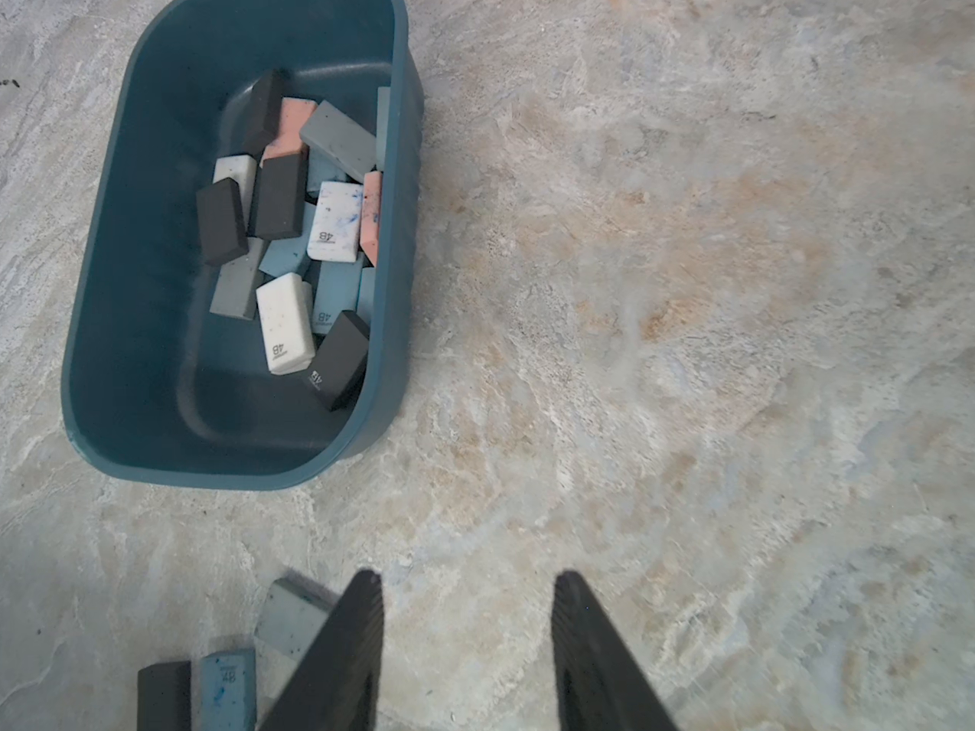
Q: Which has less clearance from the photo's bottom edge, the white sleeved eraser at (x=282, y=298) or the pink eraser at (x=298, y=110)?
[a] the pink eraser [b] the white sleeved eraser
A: [b]
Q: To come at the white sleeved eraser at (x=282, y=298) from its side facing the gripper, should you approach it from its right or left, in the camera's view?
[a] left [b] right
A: [b]
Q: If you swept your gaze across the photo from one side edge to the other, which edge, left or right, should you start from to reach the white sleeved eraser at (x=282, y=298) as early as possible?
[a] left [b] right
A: [a]
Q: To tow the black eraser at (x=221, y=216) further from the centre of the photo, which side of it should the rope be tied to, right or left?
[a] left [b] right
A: [a]
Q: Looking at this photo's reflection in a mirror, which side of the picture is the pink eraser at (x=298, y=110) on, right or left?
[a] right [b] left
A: [a]
